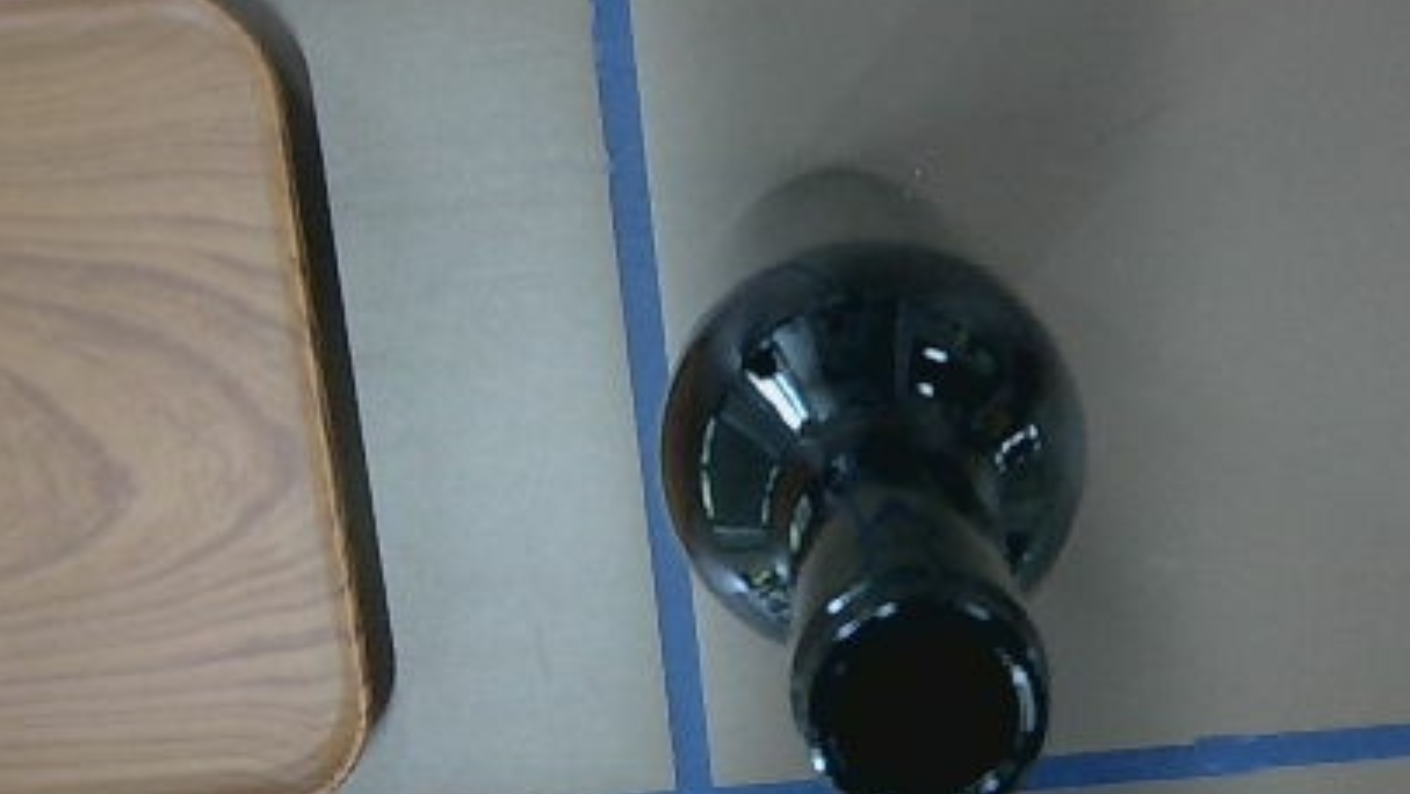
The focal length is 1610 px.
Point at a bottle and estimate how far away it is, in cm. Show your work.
Location: (868, 409)
Edge pixels: (745, 615), (1079, 414)
Size in the image = sqrt((1079 - 745)^2 + (615 - 414)^2) = 390 px
Physical size: about 6.5 cm
Depth = focal length * physical size / size in the image = 1610 * 6.5 / 390 = 26.8 cm
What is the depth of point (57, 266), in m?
0.414
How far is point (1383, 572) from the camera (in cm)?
43.6
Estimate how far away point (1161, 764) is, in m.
0.445
